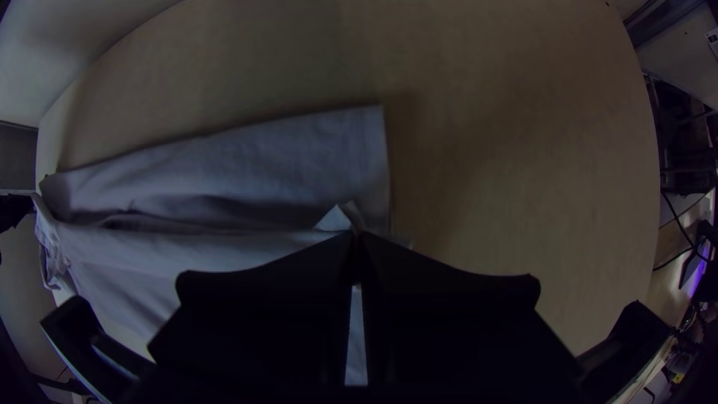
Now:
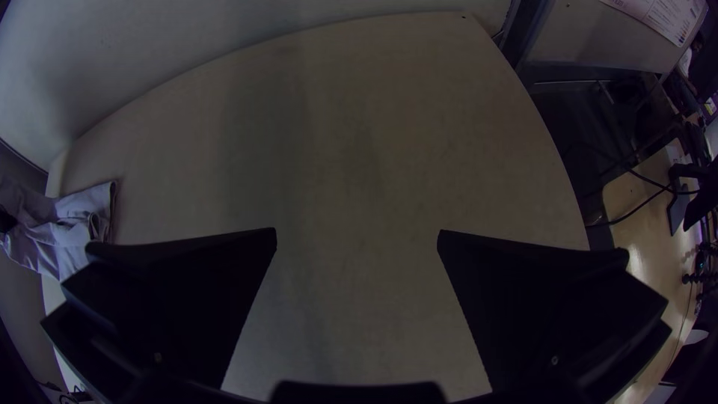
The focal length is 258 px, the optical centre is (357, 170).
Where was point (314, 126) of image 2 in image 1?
[425, 150]
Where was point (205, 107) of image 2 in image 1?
[208, 69]
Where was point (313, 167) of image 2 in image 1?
[419, 233]
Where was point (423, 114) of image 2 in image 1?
[577, 161]
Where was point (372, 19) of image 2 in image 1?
out of view
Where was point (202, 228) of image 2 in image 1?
hidden
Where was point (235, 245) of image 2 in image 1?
on the gripper
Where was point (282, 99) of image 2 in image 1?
[360, 77]
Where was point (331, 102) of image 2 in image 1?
[457, 104]
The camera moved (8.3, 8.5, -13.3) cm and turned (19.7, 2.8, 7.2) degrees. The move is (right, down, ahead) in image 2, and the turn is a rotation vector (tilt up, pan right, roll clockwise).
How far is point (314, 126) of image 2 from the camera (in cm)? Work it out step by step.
Same point in image 1: (425, 150)
Lens distortion: small
With the camera's turn undone = (425, 150) rotated by (-19.7, -2.8, -7.2) degrees = (416, 232)
Parallax in y = 232 − 126 = 106 px
Pixels from centre = 232 − 170 = 62 px
Depth = (focal length × move down − pixels from centre × move ahead) / parallax = (258 × 8.5 − 62 × (-13.3)) / 106 = (2193 − (-824.6)) / 106 = 3017.6 / 106 = 28.5 cm
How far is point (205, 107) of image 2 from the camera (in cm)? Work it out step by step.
Same point in image 1: (208, 69)
Lens distortion: too large to triangulate
Depth ≈ 31.1 cm
